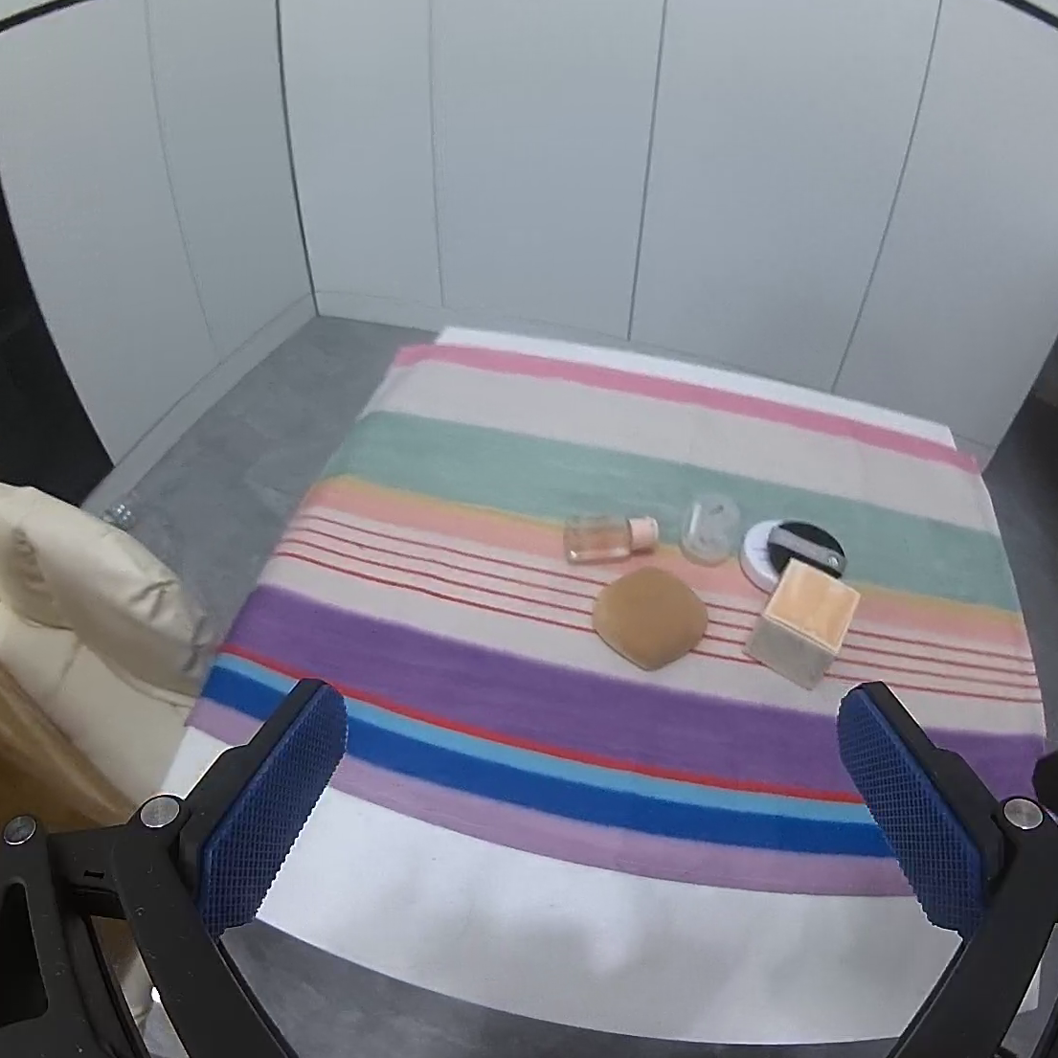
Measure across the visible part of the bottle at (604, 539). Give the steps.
Actual span ≈ 6.3 cm
Endpoints: (563, 543), (657, 536)
Apparent span = √((657 − 563)² + (543 − 536)²) = 94 px
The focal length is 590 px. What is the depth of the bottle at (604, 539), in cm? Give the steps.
Distance = focal length × actual span / apparent span = 590 × 6.3 / 94 = 39.5 cm
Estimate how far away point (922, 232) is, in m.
0.88
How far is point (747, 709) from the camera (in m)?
0.33
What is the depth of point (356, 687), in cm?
32.3
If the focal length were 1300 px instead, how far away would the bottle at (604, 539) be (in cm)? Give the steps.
Distance = focal length × actual span / apparent span = 1300 × 6.3 / 94 = 87.1 cm
